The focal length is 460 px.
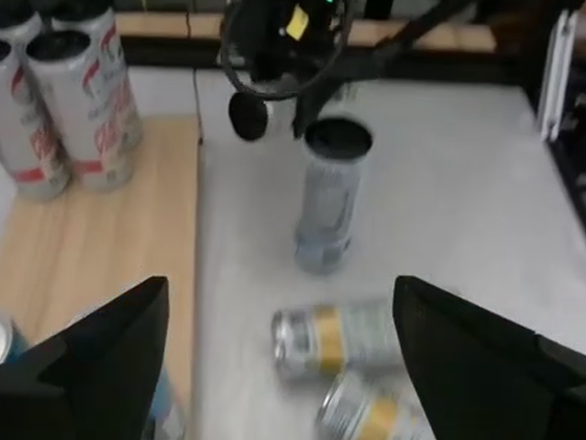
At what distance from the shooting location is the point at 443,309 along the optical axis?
8.9 cm

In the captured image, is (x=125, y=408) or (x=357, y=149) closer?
(x=125, y=408)

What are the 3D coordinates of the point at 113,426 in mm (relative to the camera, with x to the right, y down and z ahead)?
(-29, 33, 69)

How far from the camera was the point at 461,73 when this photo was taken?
68.4 cm

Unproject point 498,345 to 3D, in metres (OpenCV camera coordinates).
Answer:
(0.031, 0.019, 0.075)

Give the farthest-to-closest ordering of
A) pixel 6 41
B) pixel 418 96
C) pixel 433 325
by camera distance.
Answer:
pixel 418 96 > pixel 6 41 > pixel 433 325

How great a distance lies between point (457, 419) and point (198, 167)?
444 mm

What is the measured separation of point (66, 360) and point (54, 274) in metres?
0.380

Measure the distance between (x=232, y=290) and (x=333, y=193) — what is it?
145mm

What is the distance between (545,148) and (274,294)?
40.3cm

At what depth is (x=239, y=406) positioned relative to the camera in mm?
376

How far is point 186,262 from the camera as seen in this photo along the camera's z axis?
41.0 cm

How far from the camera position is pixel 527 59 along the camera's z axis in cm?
66.4

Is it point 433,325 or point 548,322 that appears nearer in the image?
point 433,325

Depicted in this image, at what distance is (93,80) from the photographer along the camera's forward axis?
1.215ft

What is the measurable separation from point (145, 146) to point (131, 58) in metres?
0.259

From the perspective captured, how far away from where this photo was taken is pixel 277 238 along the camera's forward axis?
1.610 feet

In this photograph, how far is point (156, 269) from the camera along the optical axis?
403 mm

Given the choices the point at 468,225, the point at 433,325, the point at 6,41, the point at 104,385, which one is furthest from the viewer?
the point at 468,225

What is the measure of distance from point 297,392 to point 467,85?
1.690 ft

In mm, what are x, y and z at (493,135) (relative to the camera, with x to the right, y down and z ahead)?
(255, -109, 618)

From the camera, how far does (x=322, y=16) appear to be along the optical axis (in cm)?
40.1

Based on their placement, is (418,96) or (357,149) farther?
(418,96)
